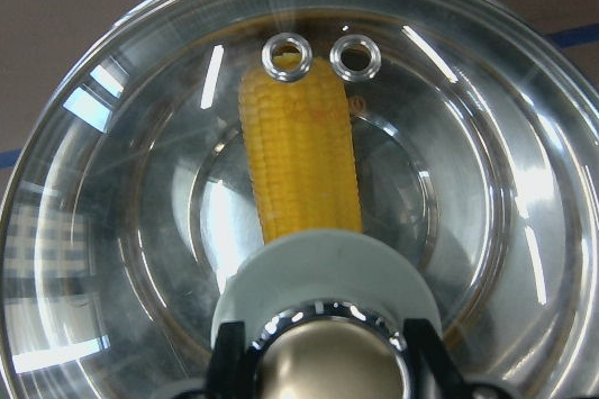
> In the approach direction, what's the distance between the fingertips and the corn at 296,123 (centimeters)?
6.5 cm
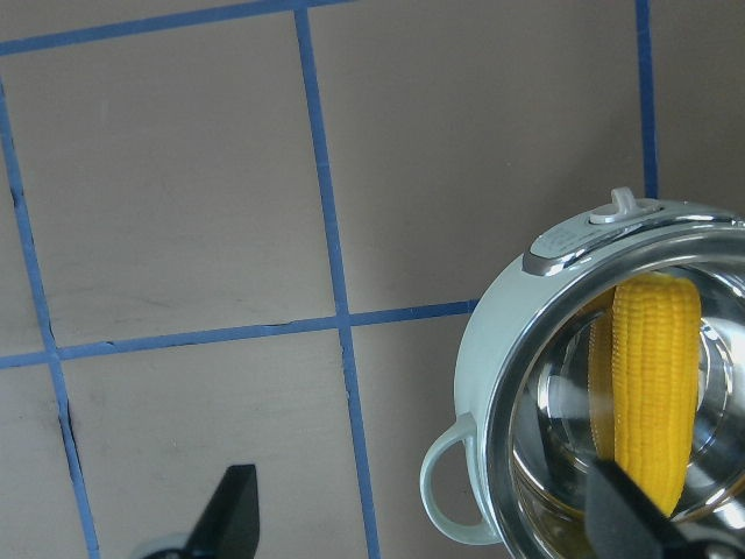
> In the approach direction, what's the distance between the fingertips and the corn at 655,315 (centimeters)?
15.9 cm
